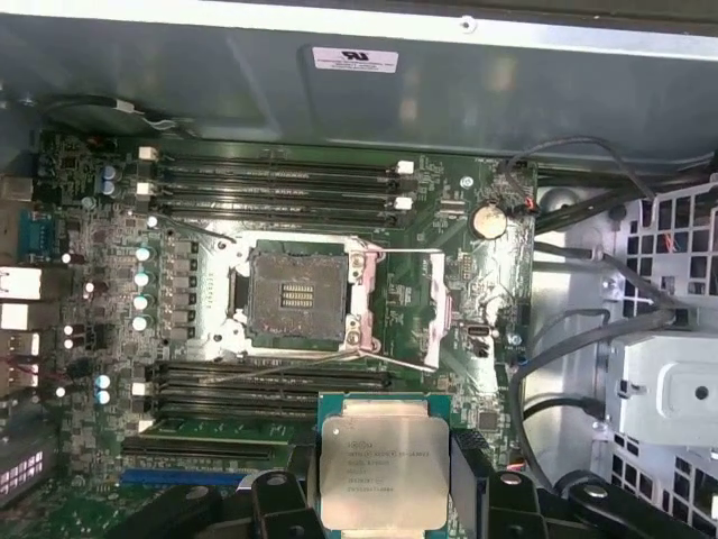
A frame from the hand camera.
Seen from the camera, the socket at (297, 294) lies at a depth of 269 mm.
The cpu at (376, 458) and the point at (103, 413) are 209 mm apart.
Comparing the point at (632, 298) with the cpu at (376, 458), the object at greater depth is the point at (632, 298).
The range from the camera to the point at (577, 173) is 289 mm.
The picture puts the point at (99, 263) at a depth of 270 mm.
Judging by eye, the point at (596, 432) is 292 mm from the camera.
